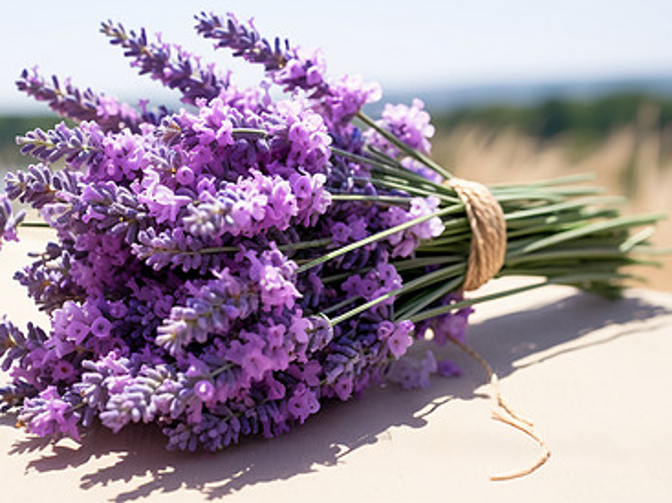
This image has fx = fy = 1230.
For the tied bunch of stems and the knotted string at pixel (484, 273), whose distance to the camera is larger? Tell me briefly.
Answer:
I'd go with the knotted string.
